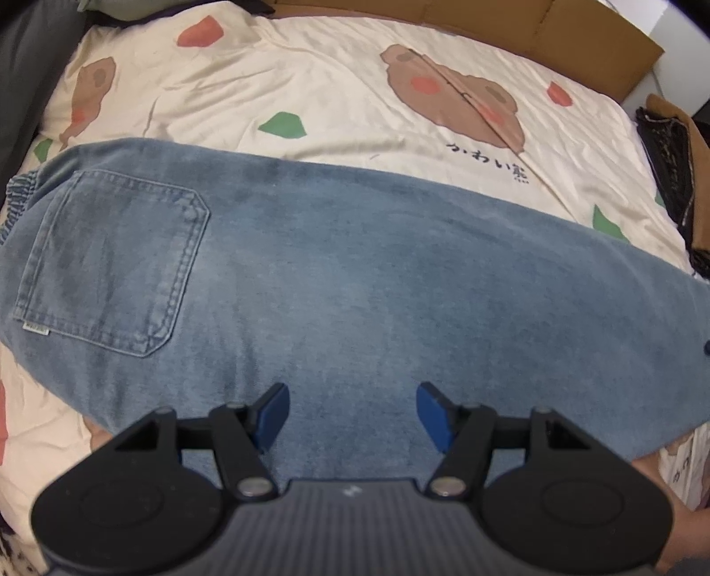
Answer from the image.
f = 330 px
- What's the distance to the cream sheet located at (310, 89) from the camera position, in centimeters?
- Approx. 30.8 cm.
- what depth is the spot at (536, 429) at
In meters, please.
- Approx. 0.075 m.
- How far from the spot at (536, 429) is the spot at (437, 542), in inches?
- Approx. 1.9 in.
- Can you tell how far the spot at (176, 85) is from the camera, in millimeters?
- Approx. 279 mm.
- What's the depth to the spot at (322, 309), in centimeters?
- Approx. 22.9 cm.
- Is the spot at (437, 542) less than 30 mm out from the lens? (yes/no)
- No.
